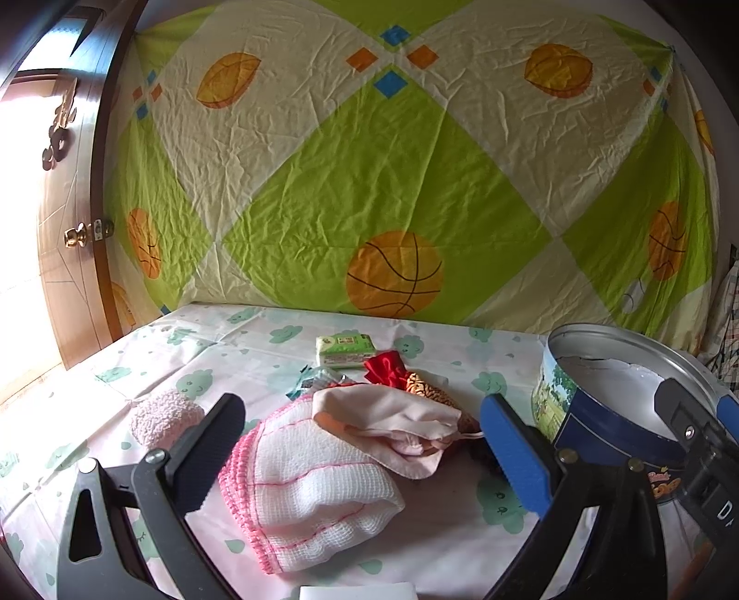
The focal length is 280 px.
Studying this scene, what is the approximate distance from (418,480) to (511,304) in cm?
34.2

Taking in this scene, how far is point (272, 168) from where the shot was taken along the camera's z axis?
387 millimetres

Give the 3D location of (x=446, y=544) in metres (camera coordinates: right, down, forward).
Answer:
(0.055, 0.147, 0.131)

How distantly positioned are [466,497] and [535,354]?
0.911 feet

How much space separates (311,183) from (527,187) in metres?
0.319

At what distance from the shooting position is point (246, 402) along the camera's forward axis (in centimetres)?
26.9

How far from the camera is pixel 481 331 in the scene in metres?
0.427

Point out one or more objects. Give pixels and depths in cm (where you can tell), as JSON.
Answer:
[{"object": "tin", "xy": [596, 416]}, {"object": "fluffy pink cloth", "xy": [162, 416], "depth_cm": 18.5}, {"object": "towel", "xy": [307, 485], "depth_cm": 14.3}, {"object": "green pack", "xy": [344, 351], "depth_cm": 33.0}, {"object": "pouch", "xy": [393, 425], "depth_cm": 18.0}, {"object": "red bag", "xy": [386, 367], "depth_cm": 25.4}]

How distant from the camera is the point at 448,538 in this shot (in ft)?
0.443

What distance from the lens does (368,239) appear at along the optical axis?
0.403 metres

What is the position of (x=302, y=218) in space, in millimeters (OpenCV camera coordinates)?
(-90, -150, 409)

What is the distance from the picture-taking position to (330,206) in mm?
394

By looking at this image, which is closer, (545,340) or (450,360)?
(450,360)

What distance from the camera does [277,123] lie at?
0.356m

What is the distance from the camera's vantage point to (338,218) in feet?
1.309

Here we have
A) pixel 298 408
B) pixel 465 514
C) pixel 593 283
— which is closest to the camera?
pixel 465 514

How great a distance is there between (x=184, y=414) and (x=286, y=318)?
0.298 meters
